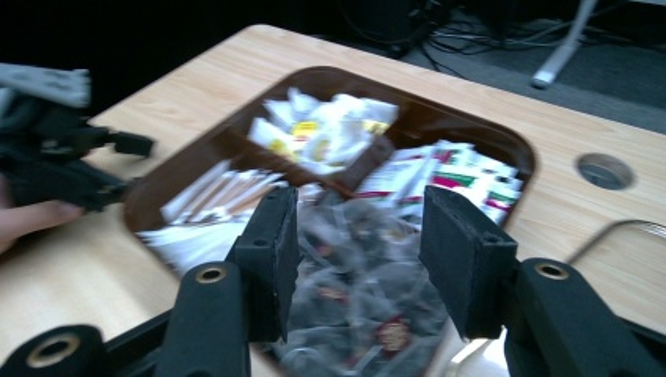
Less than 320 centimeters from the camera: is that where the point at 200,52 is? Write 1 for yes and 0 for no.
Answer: 1
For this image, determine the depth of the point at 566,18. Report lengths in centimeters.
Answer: approx. 168.5 centimeters
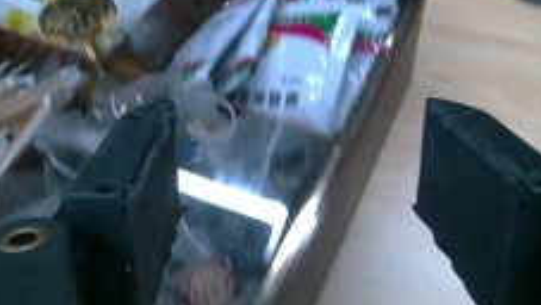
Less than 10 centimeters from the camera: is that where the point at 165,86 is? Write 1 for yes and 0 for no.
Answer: 0
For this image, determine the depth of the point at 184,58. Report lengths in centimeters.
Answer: approx. 26.4 centimeters
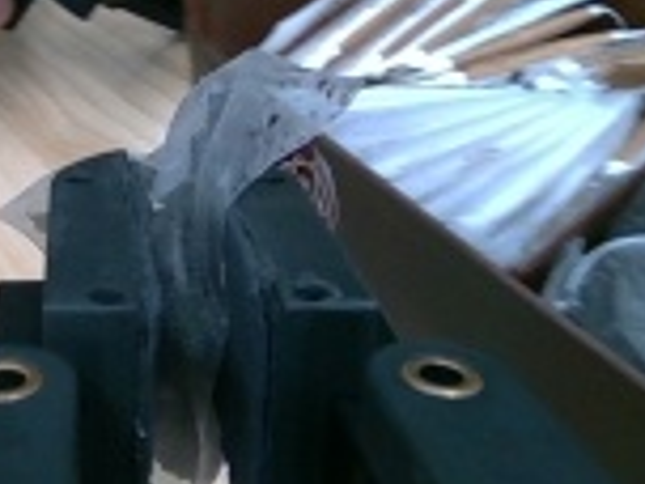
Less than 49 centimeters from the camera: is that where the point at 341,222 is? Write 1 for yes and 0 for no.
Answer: 1
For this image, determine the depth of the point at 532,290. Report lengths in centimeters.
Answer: approx. 22.2 centimeters
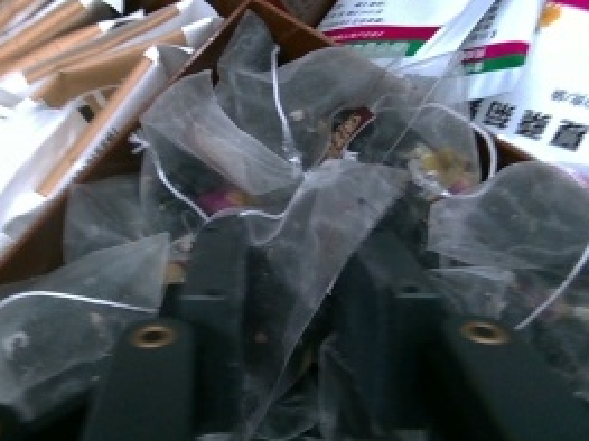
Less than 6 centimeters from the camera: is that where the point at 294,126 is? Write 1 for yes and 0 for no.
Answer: 0
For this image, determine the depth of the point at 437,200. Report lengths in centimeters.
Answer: approx. 10.8 centimeters
